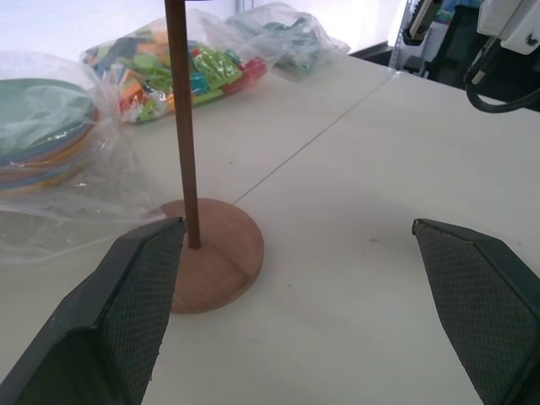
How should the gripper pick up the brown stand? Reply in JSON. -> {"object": "brown stand", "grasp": "close the jaws around the upright rod", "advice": "lift it straight up and keep it vertical"}
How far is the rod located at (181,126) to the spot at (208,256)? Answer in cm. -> I'd say 12.6 centimetres.
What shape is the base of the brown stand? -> Round and flat
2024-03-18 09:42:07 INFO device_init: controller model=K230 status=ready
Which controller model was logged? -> K230
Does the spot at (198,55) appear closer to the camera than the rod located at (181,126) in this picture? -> no
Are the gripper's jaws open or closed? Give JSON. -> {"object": "gripper jaws", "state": "open"}
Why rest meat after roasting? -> Resting lets the juices settle back into the meat so fewer run out when it is cut.
